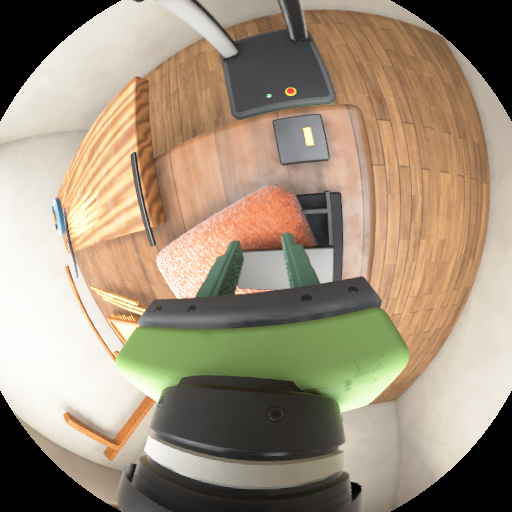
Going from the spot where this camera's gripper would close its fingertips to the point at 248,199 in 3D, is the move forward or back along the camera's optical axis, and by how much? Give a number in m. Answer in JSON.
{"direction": "forward", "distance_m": 0.056}

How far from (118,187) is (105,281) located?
2.150 ft

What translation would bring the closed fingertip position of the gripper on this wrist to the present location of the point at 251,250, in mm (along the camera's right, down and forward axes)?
(-12, 2, 44)

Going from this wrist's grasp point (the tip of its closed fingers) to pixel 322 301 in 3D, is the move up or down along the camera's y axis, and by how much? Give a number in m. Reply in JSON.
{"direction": "down", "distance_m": 0.027}

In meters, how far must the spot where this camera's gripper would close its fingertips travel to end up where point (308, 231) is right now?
0.093

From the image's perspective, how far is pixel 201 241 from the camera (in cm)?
28.1

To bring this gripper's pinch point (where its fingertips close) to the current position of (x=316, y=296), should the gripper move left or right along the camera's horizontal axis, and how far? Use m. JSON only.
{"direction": "right", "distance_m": 0.018}

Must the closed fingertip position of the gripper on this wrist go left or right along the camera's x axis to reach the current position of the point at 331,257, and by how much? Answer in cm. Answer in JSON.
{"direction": "right", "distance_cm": 8.5}

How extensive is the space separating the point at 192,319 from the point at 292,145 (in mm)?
261

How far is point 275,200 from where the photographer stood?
22.2cm

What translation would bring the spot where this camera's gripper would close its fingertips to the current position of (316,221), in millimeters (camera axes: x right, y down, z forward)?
(90, -45, 77)

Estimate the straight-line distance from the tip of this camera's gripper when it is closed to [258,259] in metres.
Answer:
0.046

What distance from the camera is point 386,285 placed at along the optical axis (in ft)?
3.157

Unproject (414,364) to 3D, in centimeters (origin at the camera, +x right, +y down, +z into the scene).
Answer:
(183.1, 125.4, 112.3)

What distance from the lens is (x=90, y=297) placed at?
1.376 meters

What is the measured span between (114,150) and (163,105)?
1181mm

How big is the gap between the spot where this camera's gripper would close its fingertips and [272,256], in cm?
4.0

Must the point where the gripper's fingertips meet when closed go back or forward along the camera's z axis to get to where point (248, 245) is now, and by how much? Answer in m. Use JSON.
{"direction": "forward", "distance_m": 0.071}

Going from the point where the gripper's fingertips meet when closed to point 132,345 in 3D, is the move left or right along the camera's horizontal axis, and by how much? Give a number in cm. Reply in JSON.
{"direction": "left", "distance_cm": 5.8}

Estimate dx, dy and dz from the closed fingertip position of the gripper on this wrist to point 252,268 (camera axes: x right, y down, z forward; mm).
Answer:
(-11, 27, 52)
